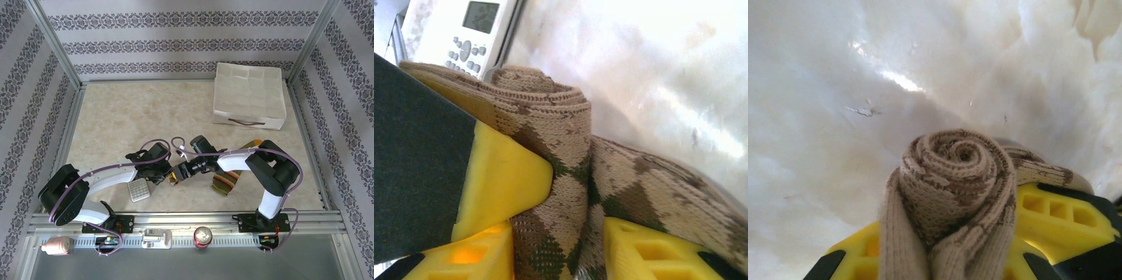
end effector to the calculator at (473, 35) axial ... 6 in
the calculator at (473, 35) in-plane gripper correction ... left by 3 in, up by 3 in
